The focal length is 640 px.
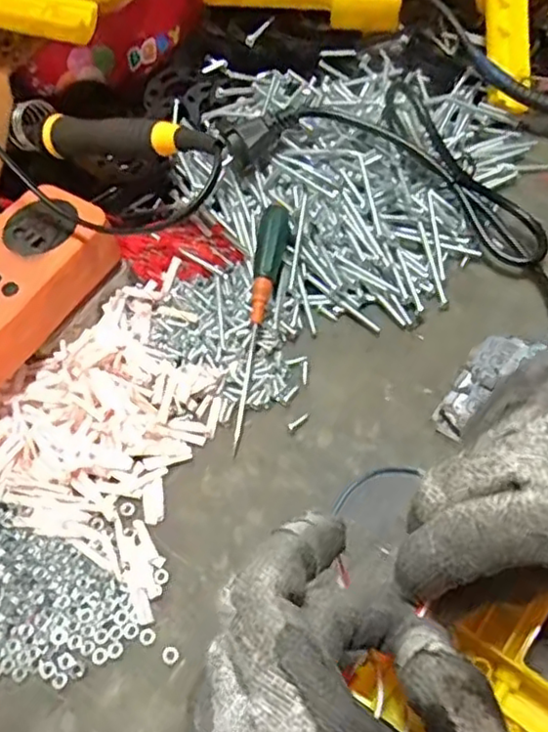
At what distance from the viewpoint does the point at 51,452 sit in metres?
0.330

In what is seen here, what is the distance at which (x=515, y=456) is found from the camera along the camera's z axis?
0.634 feet

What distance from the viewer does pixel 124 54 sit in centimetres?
46.3

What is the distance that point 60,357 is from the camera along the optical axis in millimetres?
350

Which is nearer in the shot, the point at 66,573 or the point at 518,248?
the point at 66,573

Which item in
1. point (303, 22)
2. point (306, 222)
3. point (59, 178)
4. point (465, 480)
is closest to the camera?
point (465, 480)

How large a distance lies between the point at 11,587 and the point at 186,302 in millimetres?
178

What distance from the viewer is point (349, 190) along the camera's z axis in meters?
0.392

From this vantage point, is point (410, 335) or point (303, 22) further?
point (303, 22)

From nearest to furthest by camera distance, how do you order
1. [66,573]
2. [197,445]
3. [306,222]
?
[66,573] → [197,445] → [306,222]

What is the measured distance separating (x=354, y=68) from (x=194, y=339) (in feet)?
0.791

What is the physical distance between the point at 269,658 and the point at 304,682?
1.1cm

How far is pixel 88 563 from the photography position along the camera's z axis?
0.980 feet

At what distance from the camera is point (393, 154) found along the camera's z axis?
0.398 metres

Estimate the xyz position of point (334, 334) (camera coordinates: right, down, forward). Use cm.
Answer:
(3.5, -1.8, 36.9)

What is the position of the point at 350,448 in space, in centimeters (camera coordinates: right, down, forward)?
(3.9, 4.2, 32.8)

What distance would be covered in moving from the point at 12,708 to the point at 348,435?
199mm

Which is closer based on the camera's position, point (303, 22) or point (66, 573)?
point (66, 573)

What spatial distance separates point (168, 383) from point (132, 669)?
0.468ft

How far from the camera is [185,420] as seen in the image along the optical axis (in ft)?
1.112

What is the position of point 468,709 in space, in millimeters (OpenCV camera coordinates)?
(52, 92, 170)

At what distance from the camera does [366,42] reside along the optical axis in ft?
1.520

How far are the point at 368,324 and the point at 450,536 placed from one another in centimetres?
19.4
